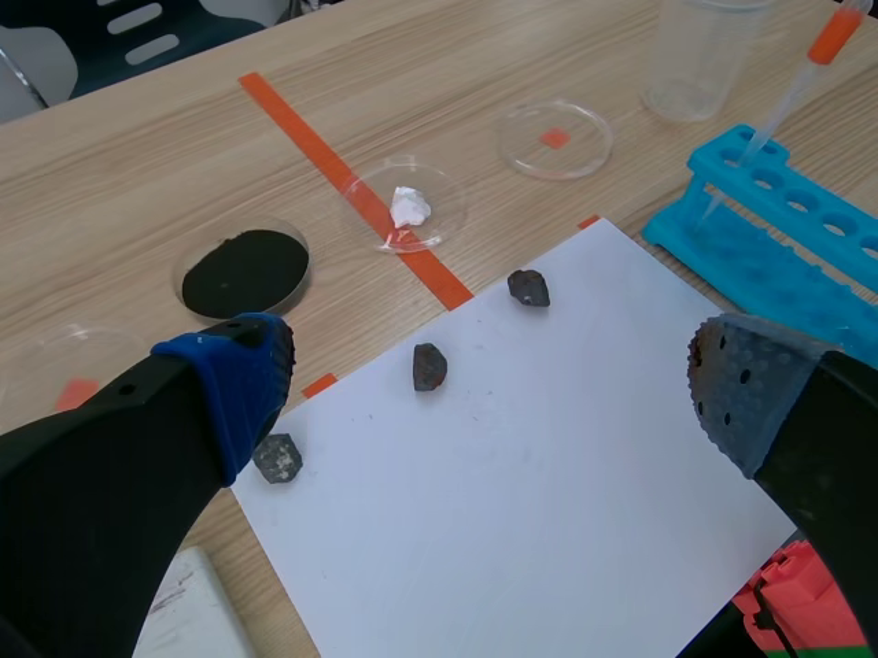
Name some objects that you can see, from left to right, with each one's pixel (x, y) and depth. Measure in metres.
- petri dish: [62, 368]; 0.317 m
- white plastic object: [191, 614]; 0.231 m
- petri dish: [231, 267]; 0.355 m
- black powder: [251, 270]; 0.353 m
- dark gray rock: [277, 457]; 0.269 m
- petri dish: [366, 198]; 0.394 m
- crumpled white paper: [409, 207]; 0.369 m
- dark gray rock: [430, 368]; 0.296 m
- white paper sheet: [508, 479]; 0.280 m
- dark gray rock: [528, 287]; 0.327 m
- petri dish: [557, 139]; 0.430 m
- clear plastic cup: [700, 51]; 0.393 m
- blue test tube rack: [766, 277]; 0.334 m
- red plastic part: [799, 590]; 0.236 m
- plastic pipette: [826, 45]; 0.246 m
- red plastic part: [841, 26]; 0.239 m

